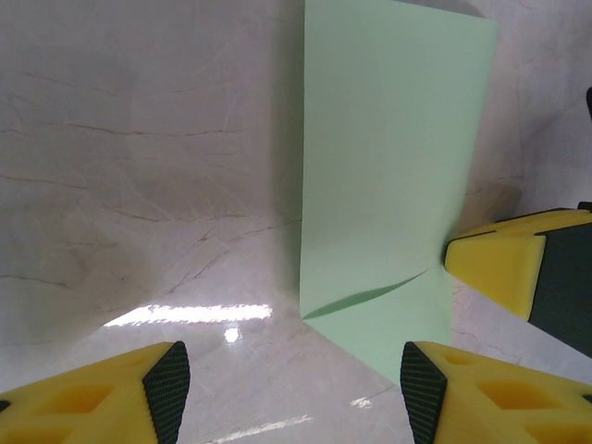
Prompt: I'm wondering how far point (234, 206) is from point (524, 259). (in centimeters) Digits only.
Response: 11.4

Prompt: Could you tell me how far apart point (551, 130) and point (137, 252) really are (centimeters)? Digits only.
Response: 21.5

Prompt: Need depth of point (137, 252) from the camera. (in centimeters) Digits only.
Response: 10.3

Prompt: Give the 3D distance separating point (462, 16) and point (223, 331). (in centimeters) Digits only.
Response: 15.0

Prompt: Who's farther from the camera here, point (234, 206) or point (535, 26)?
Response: point (535, 26)

